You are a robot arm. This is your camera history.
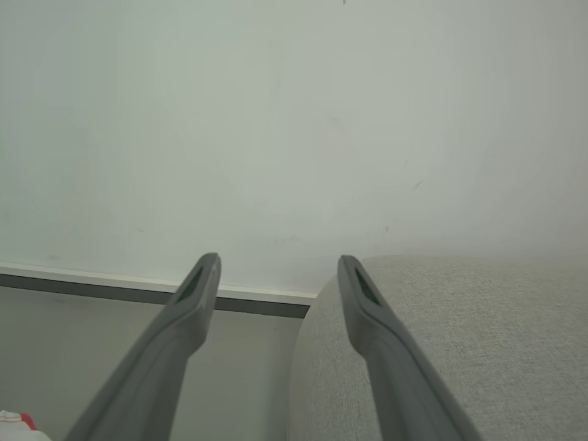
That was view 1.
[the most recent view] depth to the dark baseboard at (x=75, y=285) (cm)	64.1
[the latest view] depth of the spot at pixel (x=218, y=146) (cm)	51.0
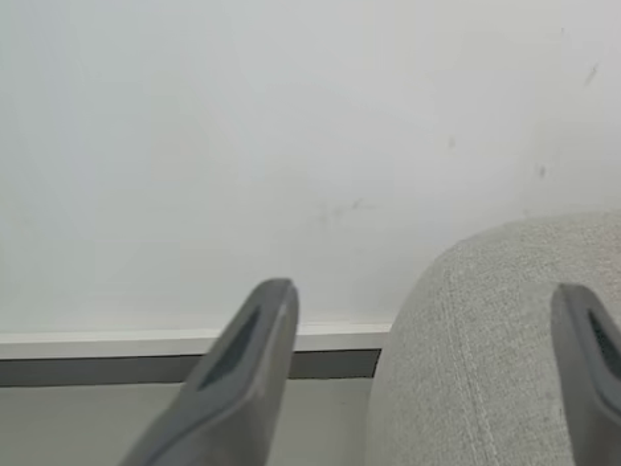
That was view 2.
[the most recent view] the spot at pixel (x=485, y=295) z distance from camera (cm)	31.0
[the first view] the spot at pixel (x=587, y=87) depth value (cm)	46.8
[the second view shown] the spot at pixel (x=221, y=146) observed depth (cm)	60.4
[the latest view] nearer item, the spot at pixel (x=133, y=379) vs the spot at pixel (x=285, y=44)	spot at pixel (x=285, y=44)
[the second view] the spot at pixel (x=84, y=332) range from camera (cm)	72.2
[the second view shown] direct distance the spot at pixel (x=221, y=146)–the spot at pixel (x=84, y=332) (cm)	26.6
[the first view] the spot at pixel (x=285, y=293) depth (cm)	65.0
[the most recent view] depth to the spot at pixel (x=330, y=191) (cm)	62.0
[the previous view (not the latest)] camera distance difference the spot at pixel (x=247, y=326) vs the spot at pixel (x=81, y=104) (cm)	16.6
